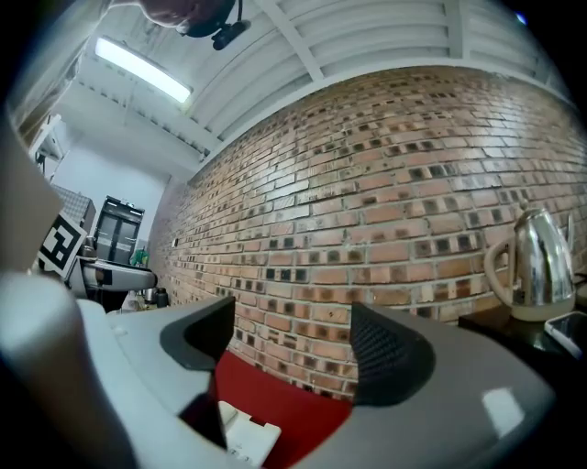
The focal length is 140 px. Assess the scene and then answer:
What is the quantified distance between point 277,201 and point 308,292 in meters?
0.453

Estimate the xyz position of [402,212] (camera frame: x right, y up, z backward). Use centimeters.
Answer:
(36.1, 6.6, -38.9)

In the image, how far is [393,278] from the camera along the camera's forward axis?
35.4 centimetres

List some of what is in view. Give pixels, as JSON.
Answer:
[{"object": "telephone", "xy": [241, 434]}]

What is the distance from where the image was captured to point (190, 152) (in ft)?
6.081

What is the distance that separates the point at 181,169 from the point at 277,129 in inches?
80.35

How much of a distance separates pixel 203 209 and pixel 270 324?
1.209 meters

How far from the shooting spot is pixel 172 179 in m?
2.600

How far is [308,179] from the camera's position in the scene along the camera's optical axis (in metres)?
0.625

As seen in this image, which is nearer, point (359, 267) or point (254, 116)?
point (359, 267)

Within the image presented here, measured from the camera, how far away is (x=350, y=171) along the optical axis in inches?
20.76

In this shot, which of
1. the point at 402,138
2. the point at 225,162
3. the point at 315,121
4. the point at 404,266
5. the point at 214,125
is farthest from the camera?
the point at 214,125

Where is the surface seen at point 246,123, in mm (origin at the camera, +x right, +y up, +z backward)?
(-609, 1417, -1458)

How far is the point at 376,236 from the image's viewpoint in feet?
1.356

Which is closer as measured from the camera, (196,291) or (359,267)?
(359,267)

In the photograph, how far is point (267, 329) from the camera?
503mm

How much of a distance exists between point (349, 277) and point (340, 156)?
20.65 inches

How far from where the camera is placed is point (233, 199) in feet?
3.028
